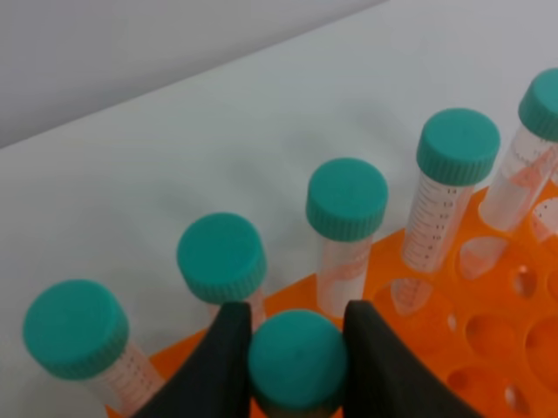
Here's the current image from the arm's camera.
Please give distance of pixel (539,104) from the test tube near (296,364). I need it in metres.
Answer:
0.104 metres.
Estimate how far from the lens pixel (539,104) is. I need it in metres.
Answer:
0.152 metres.
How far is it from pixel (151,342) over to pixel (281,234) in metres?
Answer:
0.080 metres.
